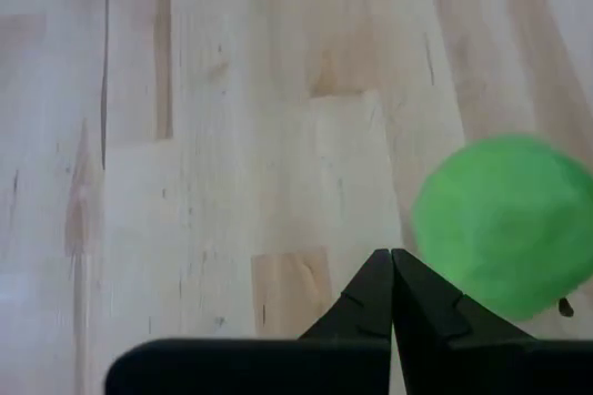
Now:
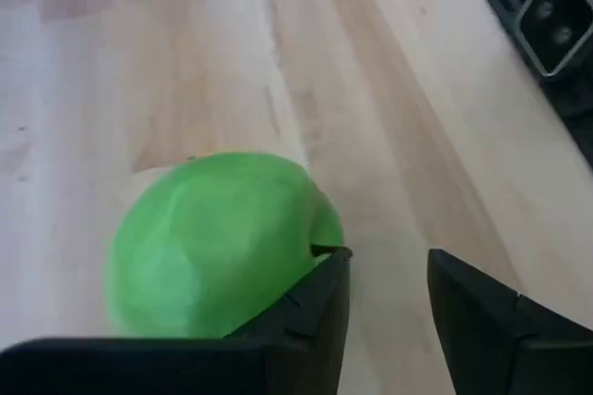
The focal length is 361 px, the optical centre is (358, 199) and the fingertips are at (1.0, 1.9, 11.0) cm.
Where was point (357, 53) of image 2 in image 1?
[510, 11]
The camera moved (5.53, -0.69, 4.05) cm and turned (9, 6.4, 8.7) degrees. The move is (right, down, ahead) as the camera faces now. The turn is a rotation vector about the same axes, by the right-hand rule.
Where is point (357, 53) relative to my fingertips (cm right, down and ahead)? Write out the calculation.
In image 1: (510, 11)
Lens distortion: small
With the camera's turn undone = (510, 11) rotated by (-9, -6.4, -8.7) degrees = (433, 68)
Shift in x = 433 - 357 = 76 px
Pixels from centre = 433 - 358 = 75 px
Depth = (focal length * move right - pixels from centre * move ahead) / shift = (361 * 5.53 - 75 * 4.05) / 76 = (1996.33 - 303.75) / 76 = 1692.58 / 76 = 22.3 cm
Right of the camera = (x - centre x) * depth / focal length = (357 - 358) * 22.3 / 361 = -0.1 cm
Down from the camera = (y - centre y) * depth / focal length = (53 - 199) * 22.3 / 361 = -9.0 cm
Offset = (right, down, depth) - fingertips = (-0.1, -9.0, 22.3) - (1.0, 1.9, 11.0) = (-1.1, -10.9, 11.3) cm
Between the fingers? no
